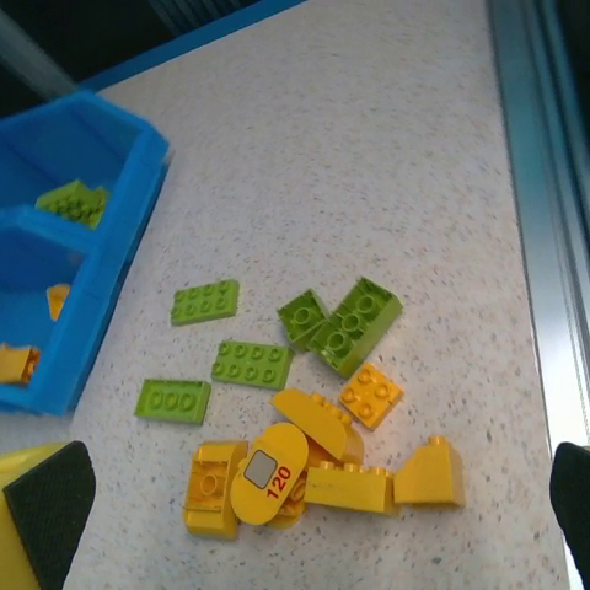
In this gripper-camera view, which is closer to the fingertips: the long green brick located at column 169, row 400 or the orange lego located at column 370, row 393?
The orange lego
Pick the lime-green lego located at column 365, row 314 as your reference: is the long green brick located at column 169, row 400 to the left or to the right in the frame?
Left
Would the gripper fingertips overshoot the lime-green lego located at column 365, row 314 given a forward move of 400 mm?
Yes
